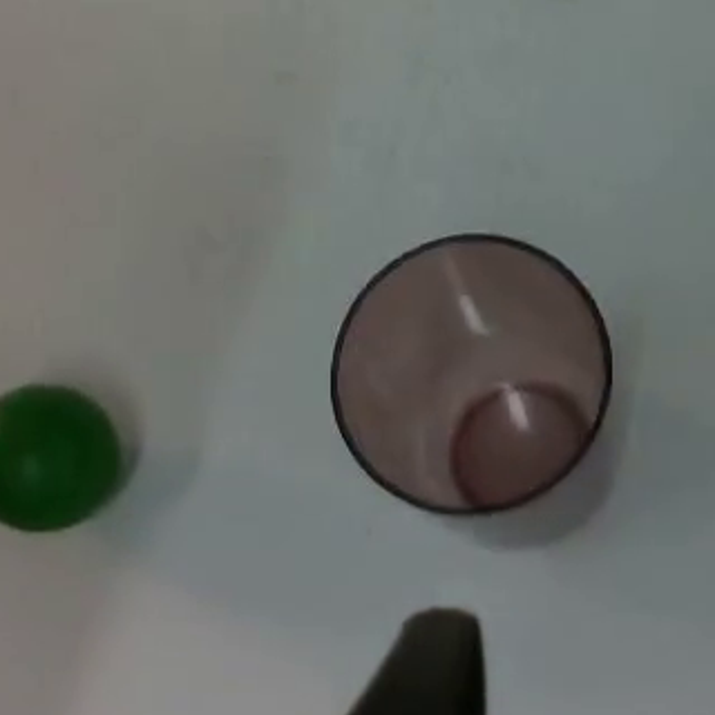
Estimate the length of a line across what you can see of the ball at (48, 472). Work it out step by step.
True span ≈ 4.4 cm
Opposite edges: (8, 391), (74, 523)
Span in pixels = √((74 − 8)² + (523 − 391)²) = 148 px
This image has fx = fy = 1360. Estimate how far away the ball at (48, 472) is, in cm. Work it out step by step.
Depth = focal length × true span / span in pixels = 1360 × 4.4 / 148 = 40.4 cm
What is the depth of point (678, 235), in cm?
43.7
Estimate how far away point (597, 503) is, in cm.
41.2
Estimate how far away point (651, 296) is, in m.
0.43
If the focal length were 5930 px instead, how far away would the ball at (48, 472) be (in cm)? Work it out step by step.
Depth = focal length × true span / span in pixels = 5930 × 4.4 / 148 = 176.3 cm
